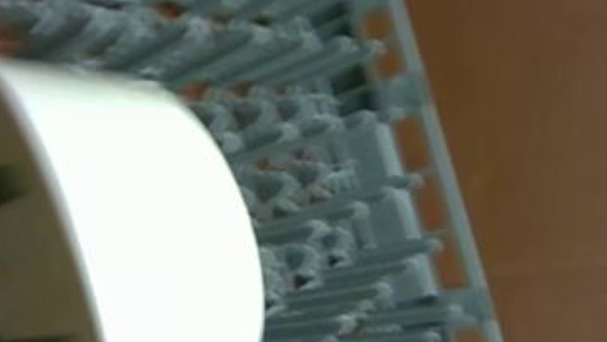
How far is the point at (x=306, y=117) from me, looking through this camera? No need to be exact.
44 cm
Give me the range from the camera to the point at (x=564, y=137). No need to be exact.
55 cm
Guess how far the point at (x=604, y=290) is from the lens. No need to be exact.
55 cm
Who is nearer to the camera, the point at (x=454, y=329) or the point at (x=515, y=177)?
the point at (x=454, y=329)
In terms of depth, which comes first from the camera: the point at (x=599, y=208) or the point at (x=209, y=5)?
the point at (x=209, y=5)
